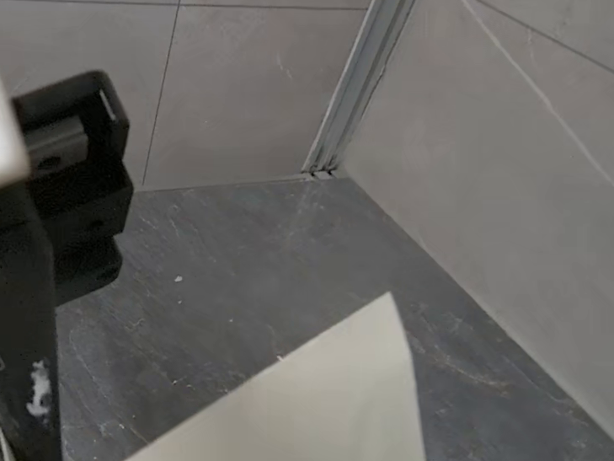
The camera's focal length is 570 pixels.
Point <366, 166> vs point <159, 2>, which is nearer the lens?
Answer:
point <159, 2>
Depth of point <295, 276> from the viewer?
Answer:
~66.0 centimeters
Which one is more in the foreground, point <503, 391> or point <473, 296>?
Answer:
point <503, 391>
